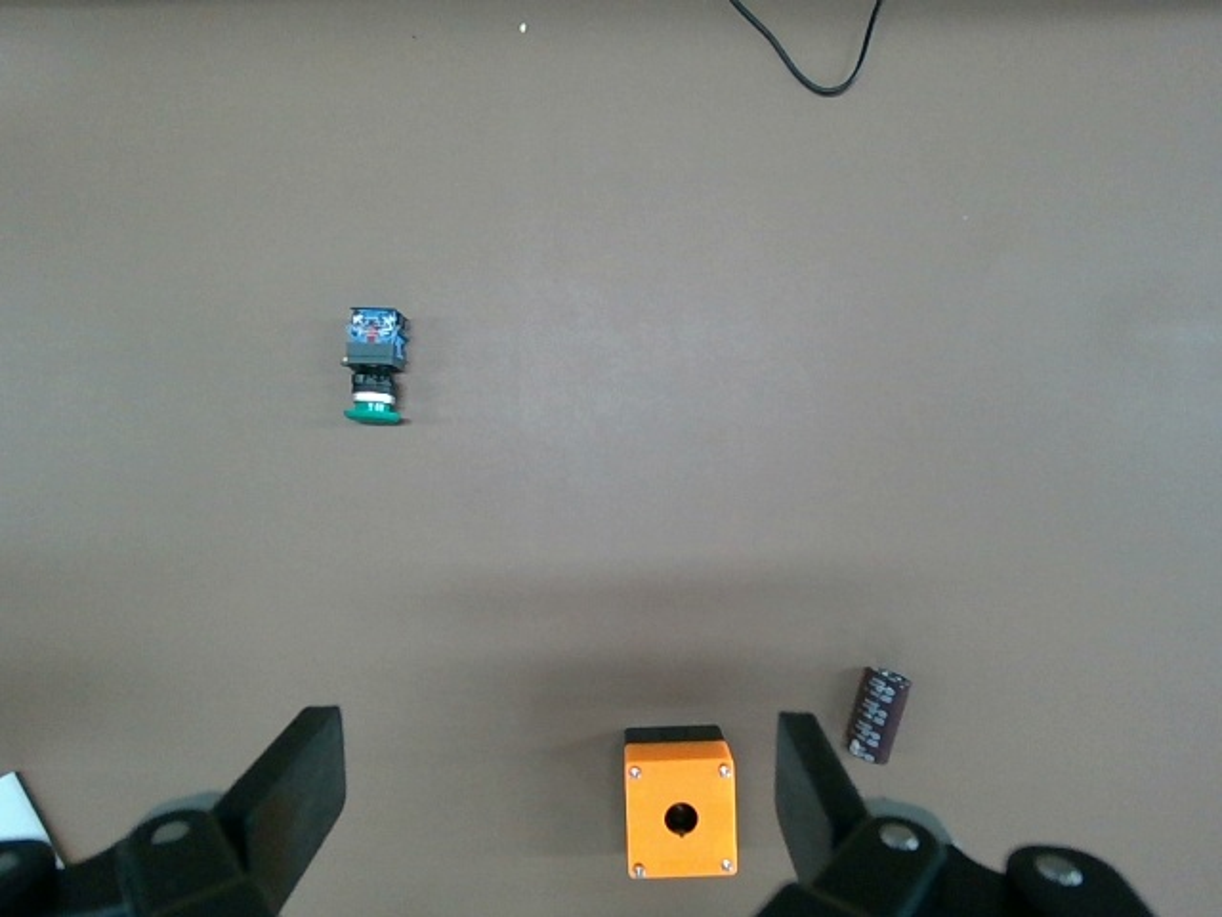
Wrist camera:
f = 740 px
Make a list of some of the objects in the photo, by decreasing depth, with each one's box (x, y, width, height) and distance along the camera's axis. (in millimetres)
1. black cylindrical capacitor: [846, 667, 65, 97]; 521 mm
2. orange box: [624, 726, 115, 153]; 487 mm

